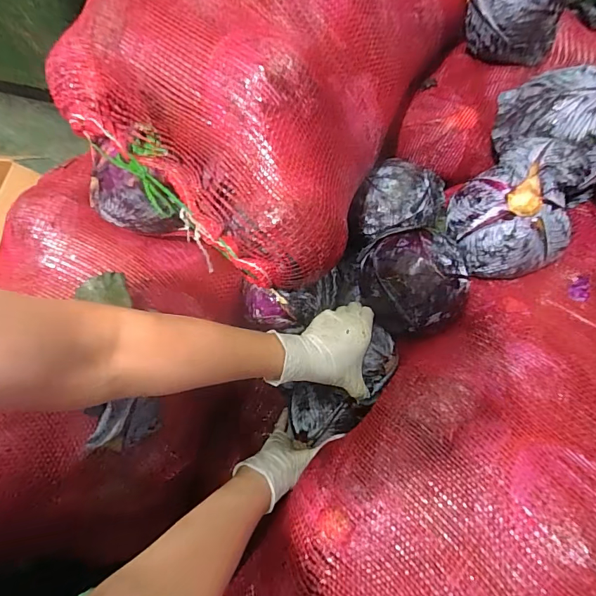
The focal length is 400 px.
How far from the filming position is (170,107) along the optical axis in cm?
40.3

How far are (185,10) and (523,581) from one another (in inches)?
24.60

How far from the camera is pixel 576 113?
1.510ft

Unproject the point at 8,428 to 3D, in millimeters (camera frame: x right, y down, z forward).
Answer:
(-312, 141, 432)

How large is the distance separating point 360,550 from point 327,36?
54.9 centimetres

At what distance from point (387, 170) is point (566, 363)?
328 millimetres

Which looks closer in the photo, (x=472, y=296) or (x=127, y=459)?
(x=127, y=459)

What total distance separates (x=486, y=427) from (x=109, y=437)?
1.244ft

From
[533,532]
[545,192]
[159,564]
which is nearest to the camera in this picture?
[159,564]

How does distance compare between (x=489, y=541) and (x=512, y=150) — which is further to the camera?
(x=512, y=150)

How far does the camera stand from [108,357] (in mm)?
308

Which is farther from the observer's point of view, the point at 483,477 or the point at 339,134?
the point at 339,134

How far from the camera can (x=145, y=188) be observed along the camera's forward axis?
0.439m

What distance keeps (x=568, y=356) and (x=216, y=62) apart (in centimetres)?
49.7

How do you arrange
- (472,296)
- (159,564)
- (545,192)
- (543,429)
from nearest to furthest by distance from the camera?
(159,564), (543,429), (545,192), (472,296)

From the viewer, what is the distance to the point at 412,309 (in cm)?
47.1

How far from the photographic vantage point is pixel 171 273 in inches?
20.21

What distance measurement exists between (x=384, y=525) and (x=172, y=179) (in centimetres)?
42.3

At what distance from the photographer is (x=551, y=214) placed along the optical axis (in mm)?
446

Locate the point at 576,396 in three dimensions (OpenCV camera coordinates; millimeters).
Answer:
(300, 106, 432)

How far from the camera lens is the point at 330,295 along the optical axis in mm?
527

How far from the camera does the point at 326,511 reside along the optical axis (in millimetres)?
405

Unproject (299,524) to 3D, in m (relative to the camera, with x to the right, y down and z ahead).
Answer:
(0.002, 0.236, 0.417)
